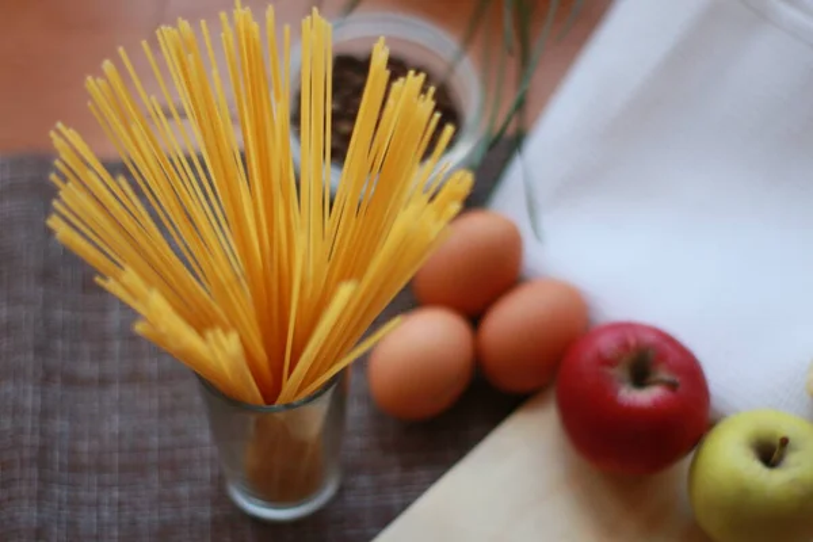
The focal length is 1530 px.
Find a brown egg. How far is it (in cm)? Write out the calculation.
Location: (472, 263)
Edges: (423, 304), (514, 224)
Size in pixels = √((514 − 423)² + (304 − 224)²) = 121 px
Physical size ≈ 5.7 cm
Depth = focal length × physical size ÷ size in pixels = 1530 × 5.7 ÷ 121 = 72.1 cm
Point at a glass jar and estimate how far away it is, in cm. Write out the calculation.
Location: (418, 54)
Edges: (294, 45), (483, 107)
Size in pixels = √((483 − 294)² + (107 − 45)²) = 199 px
Physical size ≈ 10.6 cm
Depth = focal length × physical size ÷ size in pixels = 1530 × 10.6 ÷ 199 = 81.5 cm
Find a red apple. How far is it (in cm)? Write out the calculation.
Location: (632, 399)
Edges: (569, 347), (693, 447)
Size in pixels = √((693 − 569)² + (447 − 347)²) = 159 px
Physical size ≈ 7.1 cm
Depth = focal length × physical size ÷ size in pixels = 1530 × 7.1 ÷ 159 = 68.3 cm
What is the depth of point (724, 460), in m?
0.66
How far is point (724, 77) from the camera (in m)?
0.76
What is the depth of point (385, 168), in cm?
58.3
